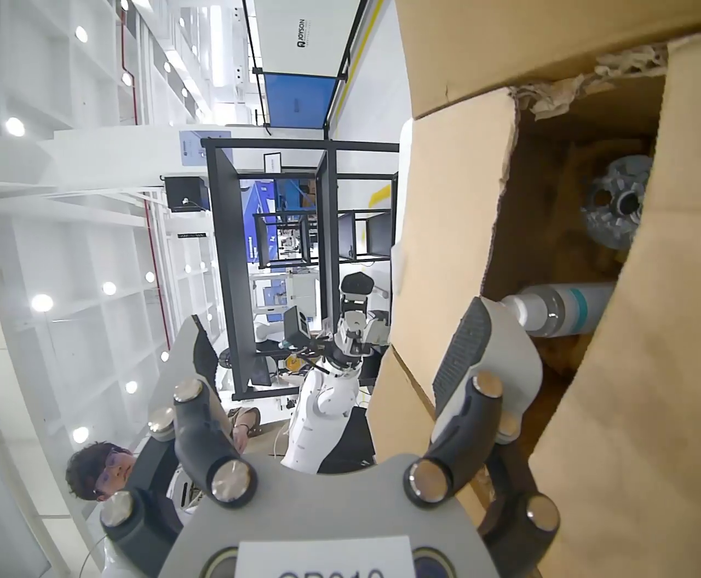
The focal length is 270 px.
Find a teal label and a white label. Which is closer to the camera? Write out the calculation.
Teal label: at (578, 295), depth ≈ 17.5 cm
White label: at (368, 556), depth ≈ 4.6 cm
Depths: 4.6 < 17.5
Closer to the camera: white label
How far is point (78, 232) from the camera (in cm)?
328.3
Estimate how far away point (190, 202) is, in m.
3.134
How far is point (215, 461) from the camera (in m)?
0.062
